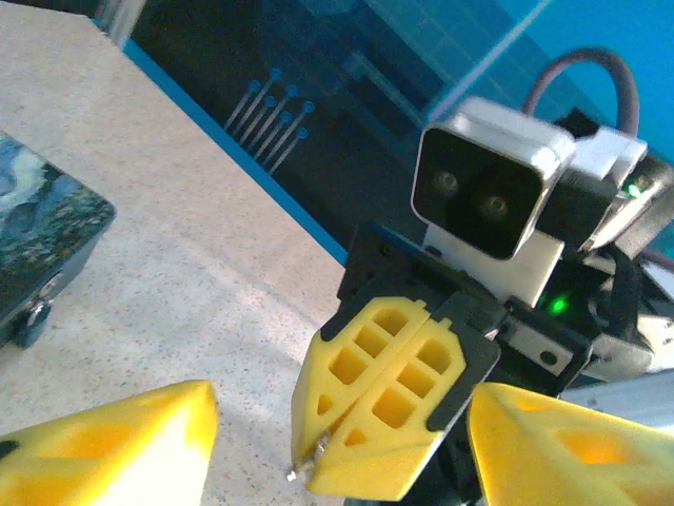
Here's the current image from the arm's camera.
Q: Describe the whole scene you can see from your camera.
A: Another robot arm with a yellow gripper and a camera-like module reaches over a pale, speckled surface, with a green light glowing on the arm. A dark box with a blue, swirly painted top is partly in view on the left. Behind the surface is a dark blue panel with a lighter blue edge and a pattern of lines ending in dots.
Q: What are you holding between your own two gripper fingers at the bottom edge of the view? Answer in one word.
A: Nothing
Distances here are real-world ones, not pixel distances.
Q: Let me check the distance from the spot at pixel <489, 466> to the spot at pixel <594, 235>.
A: approx. 8.4 centimetres
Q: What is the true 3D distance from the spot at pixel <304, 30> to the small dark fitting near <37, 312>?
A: approx. 53.2 centimetres
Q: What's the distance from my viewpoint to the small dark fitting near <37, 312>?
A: approx. 27.6 centimetres
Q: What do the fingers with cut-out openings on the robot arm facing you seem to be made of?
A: They seem to be made of plastic.
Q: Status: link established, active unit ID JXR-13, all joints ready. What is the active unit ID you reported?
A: The active unit ID is JXR-13.
